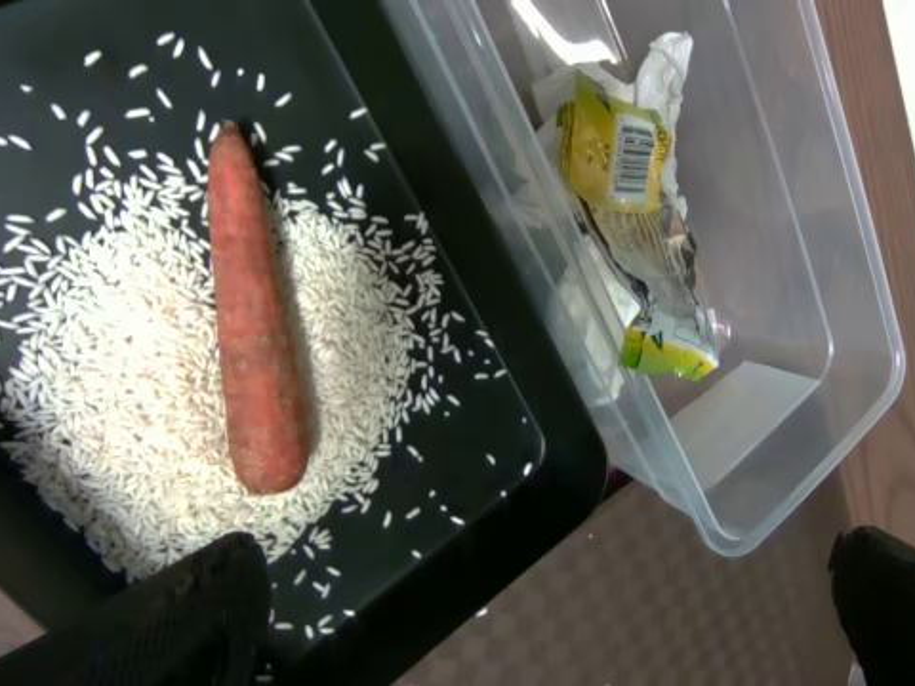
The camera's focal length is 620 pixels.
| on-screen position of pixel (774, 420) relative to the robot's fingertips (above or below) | above |
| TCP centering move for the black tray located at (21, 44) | left: 162 mm, then up: 72 mm |
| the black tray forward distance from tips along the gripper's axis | 140 mm |
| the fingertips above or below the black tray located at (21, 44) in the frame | below |
